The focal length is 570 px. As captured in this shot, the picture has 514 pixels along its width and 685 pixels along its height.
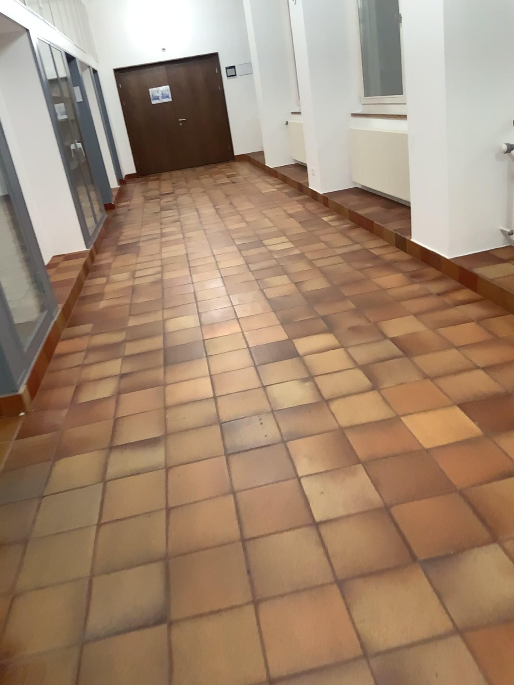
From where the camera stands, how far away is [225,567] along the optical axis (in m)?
1.77

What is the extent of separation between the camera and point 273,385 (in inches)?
111

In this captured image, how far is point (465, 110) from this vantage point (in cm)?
351

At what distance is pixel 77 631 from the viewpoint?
1.63 m

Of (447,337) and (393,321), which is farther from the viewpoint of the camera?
(393,321)

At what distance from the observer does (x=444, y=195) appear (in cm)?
373

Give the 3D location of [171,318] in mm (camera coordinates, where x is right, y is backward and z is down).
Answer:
(-578, -3898, -114)

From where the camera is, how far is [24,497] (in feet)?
7.48

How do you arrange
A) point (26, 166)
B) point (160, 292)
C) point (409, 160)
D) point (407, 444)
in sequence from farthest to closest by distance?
point (26, 166) > point (160, 292) > point (409, 160) > point (407, 444)

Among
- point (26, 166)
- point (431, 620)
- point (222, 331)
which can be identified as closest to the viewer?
point (431, 620)

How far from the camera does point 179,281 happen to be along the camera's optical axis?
464 centimetres

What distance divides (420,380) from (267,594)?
1.33m

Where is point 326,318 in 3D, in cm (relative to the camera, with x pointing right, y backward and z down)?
(43, -349, -10)

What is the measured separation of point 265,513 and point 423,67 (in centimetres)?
304

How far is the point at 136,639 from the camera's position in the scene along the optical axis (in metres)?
1.58

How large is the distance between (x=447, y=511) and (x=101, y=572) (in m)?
1.13

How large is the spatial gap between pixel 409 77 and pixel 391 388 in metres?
2.39

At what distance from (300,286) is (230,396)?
155 cm

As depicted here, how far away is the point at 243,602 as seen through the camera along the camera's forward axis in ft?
5.36

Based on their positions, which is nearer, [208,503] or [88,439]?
[208,503]

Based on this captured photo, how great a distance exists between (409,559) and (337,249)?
3.47 meters

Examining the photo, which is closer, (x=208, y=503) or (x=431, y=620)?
(x=431, y=620)

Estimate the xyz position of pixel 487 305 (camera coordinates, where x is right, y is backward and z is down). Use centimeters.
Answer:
(134, -330, -17)
